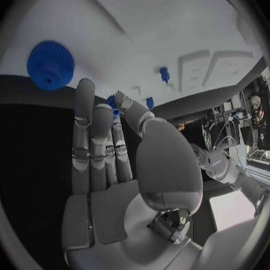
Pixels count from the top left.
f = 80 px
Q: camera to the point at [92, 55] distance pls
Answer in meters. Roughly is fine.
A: Around 0.07 meters
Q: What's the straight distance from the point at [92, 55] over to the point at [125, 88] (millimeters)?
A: Around 88 millimeters
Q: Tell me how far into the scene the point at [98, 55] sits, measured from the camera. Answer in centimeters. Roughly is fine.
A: Around 7 centimeters
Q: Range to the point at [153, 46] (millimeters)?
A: Around 76 millimeters
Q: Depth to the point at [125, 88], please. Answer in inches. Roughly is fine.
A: Around 6 inches
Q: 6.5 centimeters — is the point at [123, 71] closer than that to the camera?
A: No
